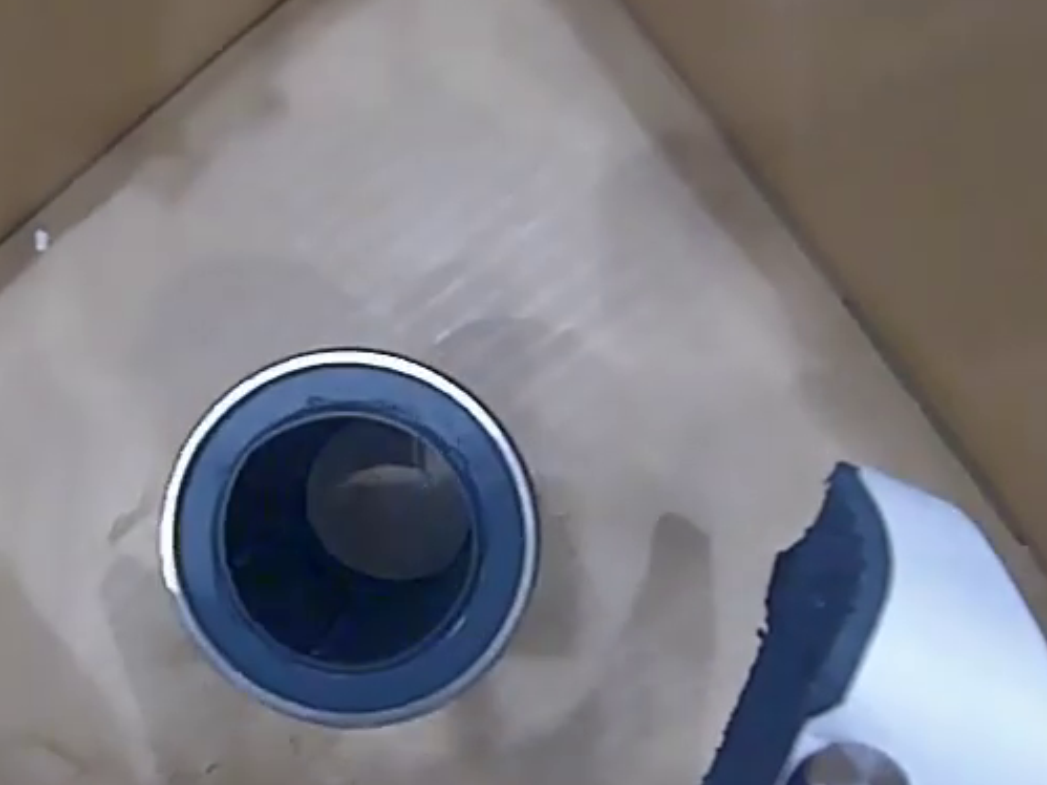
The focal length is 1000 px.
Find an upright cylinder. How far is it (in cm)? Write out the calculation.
Location: (345, 685)
Edges: (189, 436), (511, 637)
Apparent size = √((511 − 189)² + (637 − 436)²) = 380 px
Actual size ≈ 5.1 cm
Distance = focal length × actual size / apparent size = 1000 × 5.1 / 380 = 13.4 cm
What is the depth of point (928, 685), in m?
0.086
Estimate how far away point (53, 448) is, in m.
0.210
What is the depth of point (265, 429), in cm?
13.5
